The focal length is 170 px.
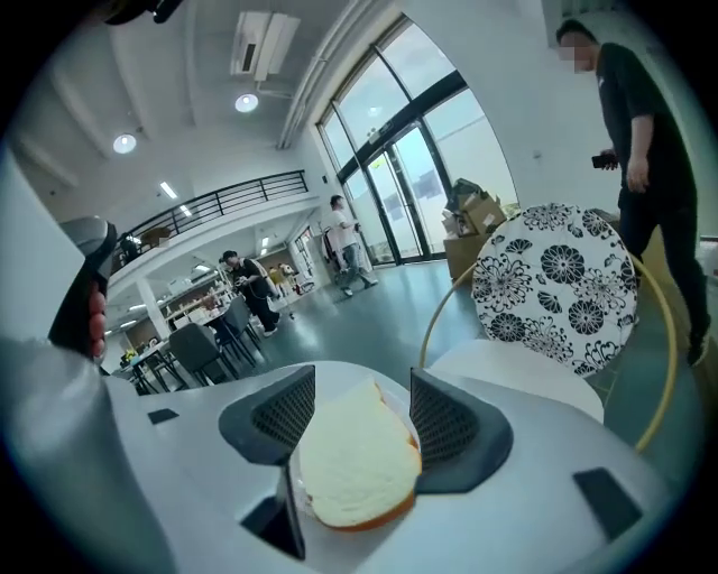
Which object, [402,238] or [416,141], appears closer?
[416,141]

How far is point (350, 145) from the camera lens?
3.225m

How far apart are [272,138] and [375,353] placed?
662.8 cm

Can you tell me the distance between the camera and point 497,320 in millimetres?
373

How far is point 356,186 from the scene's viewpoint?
384.0 cm

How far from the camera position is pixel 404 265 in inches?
147.70

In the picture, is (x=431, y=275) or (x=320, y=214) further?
(x=320, y=214)

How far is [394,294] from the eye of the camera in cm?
250.8

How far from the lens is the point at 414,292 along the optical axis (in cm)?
226.3

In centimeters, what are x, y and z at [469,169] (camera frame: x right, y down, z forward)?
(159.6, -168.4, 190.0)

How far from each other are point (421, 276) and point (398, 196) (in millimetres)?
1673

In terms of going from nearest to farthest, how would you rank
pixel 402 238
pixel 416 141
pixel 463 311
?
1. pixel 463 311
2. pixel 416 141
3. pixel 402 238

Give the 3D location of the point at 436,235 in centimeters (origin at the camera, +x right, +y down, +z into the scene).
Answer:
(142.2, -91.5, 286.1)

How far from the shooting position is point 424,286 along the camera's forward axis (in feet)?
7.502

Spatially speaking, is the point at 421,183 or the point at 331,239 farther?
the point at 331,239

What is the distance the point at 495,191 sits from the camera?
1771mm

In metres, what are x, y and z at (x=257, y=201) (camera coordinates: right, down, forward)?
(-2.849, -2.378, 4.024)

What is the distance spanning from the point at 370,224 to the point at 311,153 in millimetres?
2777

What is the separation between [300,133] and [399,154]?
3561 millimetres

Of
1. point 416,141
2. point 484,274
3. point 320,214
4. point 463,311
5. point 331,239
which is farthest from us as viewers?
point 320,214

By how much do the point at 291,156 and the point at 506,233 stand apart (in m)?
6.358

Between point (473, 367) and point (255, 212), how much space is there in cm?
515.1

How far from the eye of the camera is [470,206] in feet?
5.270
